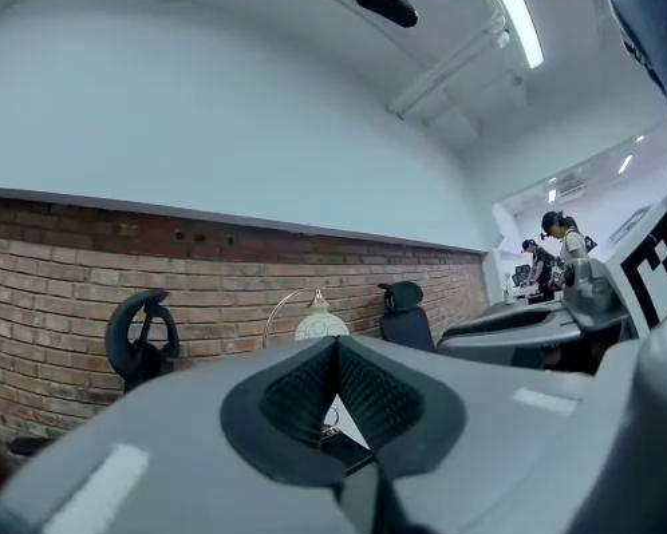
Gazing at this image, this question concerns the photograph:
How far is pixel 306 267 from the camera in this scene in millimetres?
931

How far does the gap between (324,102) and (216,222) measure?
1029mm

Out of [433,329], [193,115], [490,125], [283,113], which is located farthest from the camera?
[490,125]

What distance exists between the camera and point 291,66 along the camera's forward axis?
94.2cm

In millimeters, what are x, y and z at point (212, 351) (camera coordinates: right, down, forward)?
(-428, 309, 648)

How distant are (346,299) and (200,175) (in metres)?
0.836

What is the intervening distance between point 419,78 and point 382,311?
2.153 metres

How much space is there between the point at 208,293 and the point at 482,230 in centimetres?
317.5

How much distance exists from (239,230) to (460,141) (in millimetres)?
3403

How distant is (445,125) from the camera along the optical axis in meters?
2.126

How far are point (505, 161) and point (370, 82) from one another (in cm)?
228.4

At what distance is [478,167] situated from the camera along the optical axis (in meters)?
2.460

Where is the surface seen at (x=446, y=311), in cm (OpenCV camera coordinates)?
(96.9, 40.1, 161.1)

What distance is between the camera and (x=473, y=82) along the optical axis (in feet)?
4.964

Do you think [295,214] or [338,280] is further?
[338,280]

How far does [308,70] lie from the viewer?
103.1 centimetres

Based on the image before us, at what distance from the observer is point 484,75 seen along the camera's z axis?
1382 millimetres

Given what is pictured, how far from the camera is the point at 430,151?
1923mm

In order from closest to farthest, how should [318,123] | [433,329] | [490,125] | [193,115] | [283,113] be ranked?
[193,115]
[283,113]
[318,123]
[433,329]
[490,125]

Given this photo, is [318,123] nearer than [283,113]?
No

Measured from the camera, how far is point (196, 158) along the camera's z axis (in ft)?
1.927

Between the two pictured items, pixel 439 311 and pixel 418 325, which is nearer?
pixel 418 325

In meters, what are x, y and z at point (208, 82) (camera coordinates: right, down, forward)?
(-0.596, -0.834, 0.620)
